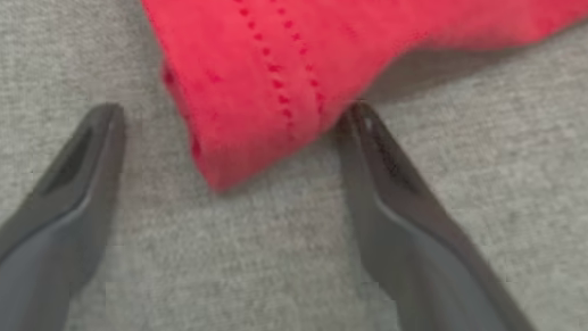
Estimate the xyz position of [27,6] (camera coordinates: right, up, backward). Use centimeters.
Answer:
(-5.2, 3.1, -10.1)

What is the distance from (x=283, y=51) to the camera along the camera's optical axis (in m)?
0.086

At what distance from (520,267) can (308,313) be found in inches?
1.44

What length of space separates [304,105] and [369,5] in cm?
1.9

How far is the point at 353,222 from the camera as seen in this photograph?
9.8cm

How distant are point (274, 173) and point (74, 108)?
38 millimetres

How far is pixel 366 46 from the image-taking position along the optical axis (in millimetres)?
90

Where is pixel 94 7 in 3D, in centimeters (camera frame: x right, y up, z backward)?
(-3.9, 3.1, -10.3)

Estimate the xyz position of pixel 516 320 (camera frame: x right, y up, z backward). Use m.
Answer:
(0.026, -0.018, -0.072)

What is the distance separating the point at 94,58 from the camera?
0.100 meters

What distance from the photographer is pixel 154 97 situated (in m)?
0.100

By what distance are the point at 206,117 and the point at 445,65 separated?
0.162 feet

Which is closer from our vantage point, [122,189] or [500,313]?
[500,313]

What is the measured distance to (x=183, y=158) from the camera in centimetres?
9.7

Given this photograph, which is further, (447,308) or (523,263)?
(523,263)

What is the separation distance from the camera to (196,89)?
0.278 feet

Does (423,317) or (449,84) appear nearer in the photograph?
(423,317)

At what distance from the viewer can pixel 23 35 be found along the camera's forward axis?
10.0cm

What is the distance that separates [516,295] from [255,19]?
0.062 meters

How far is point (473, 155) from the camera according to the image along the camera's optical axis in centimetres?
10.5
